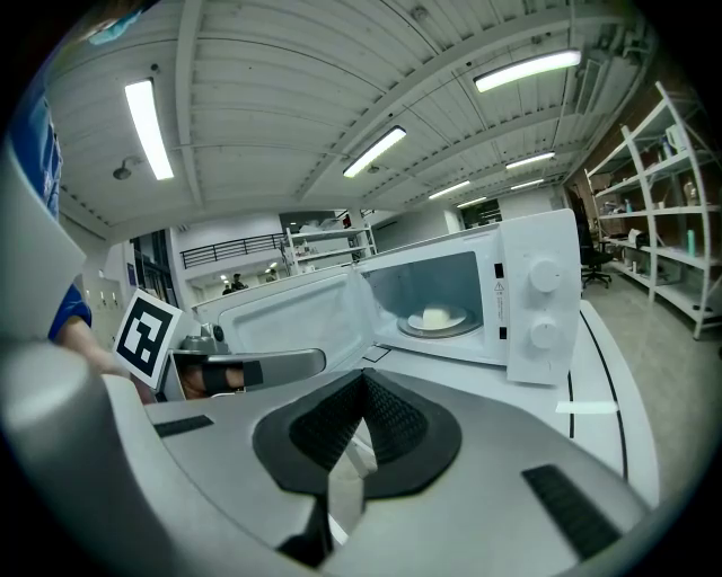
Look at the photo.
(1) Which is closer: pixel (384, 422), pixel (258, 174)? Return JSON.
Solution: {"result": "pixel (384, 422)"}
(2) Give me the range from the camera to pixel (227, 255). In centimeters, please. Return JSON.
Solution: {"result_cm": 320}
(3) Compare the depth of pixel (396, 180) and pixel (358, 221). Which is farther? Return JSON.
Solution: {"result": "pixel (358, 221)"}
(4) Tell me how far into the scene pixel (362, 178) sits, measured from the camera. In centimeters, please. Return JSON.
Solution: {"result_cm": 323}
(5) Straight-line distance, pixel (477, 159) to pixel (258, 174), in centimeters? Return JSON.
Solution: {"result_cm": 441}
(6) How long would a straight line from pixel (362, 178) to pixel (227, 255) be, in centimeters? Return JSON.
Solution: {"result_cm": 342}
